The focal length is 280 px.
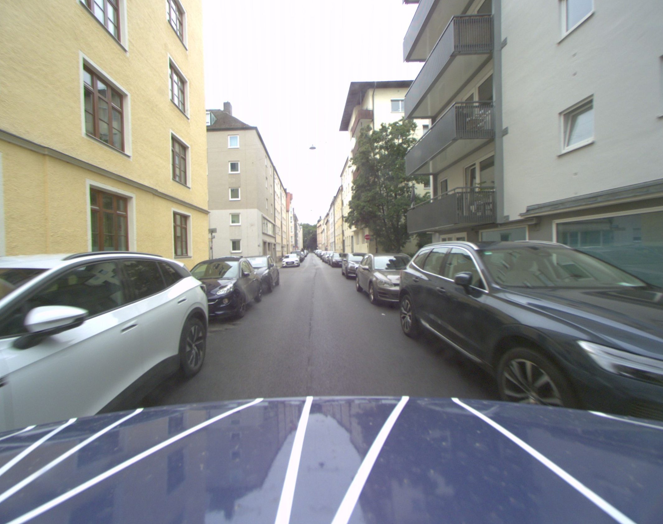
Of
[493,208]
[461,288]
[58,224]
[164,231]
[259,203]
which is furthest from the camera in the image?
[259,203]

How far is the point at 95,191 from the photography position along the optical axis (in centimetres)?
704

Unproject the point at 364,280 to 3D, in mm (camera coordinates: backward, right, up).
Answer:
(-9124, 981, -594)

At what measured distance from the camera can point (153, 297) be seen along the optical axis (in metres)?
3.12

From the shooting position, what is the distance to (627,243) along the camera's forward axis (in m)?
6.29

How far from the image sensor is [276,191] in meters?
44.2

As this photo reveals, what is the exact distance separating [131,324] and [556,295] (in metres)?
5.06

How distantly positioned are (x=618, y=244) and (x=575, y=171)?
6.07ft

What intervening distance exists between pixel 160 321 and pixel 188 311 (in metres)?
0.61

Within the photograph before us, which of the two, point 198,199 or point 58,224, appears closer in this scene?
point 58,224

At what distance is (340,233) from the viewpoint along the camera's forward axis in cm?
5988

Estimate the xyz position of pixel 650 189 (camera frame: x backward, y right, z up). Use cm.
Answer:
(-559, 574, 133)

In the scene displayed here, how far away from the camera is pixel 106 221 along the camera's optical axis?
8.35m

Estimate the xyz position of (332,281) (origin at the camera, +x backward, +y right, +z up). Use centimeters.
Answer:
(-1566, -2, -106)

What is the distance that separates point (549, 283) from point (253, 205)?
2807 cm

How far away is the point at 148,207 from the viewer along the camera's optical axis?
31.0 feet

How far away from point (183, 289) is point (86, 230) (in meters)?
5.29

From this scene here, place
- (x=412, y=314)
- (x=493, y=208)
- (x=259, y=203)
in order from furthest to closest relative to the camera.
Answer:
(x=259, y=203)
(x=493, y=208)
(x=412, y=314)

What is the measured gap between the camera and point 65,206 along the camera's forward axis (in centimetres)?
617

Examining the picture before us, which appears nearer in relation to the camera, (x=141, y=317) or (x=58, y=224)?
(x=141, y=317)

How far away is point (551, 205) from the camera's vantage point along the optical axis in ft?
25.2

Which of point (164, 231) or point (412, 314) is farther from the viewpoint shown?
point (164, 231)

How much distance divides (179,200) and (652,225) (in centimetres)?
1430
